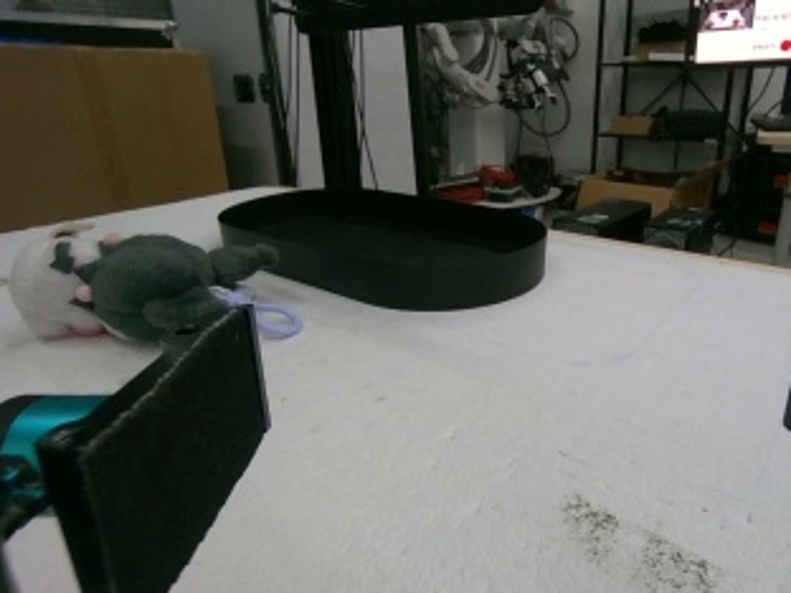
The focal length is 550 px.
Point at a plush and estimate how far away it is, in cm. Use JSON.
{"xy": [140, 280], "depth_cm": 28.1}
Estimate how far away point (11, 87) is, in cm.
119.3
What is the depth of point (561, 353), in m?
0.282
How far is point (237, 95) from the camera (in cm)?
168.4
